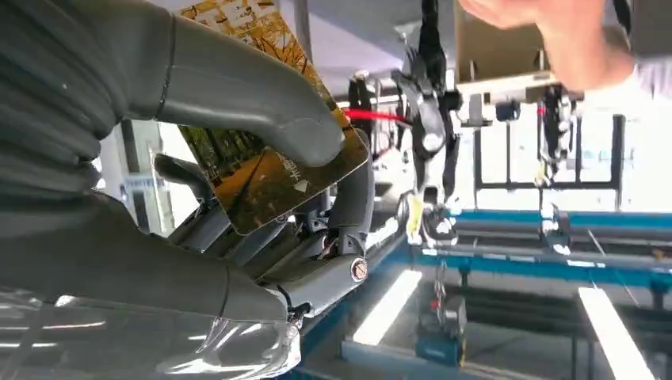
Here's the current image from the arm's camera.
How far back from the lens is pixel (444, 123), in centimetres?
Approximately 176.2 centimetres

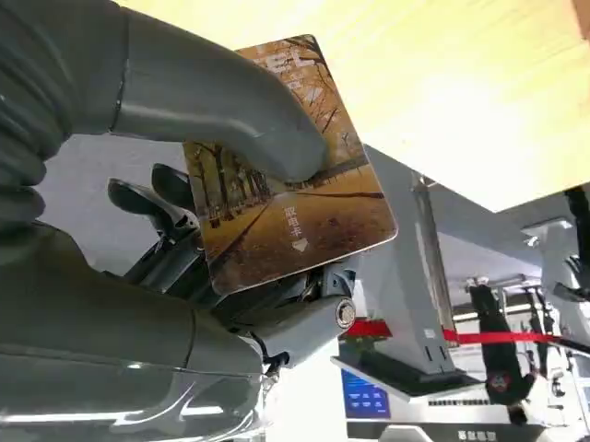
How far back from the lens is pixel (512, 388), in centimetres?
Approximately 418.3 centimetres

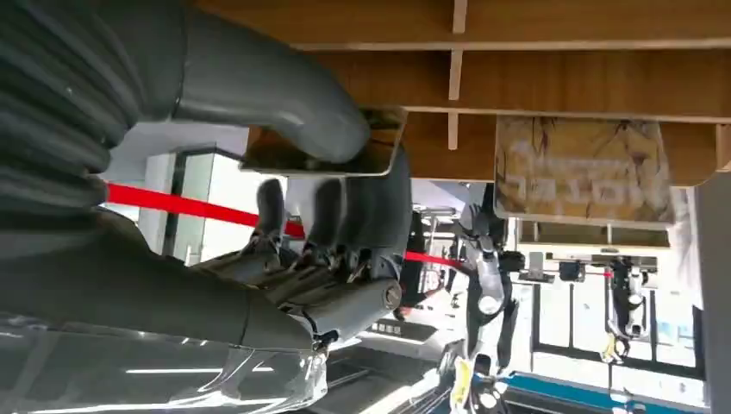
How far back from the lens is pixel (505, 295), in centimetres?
Approximately 178.2 centimetres

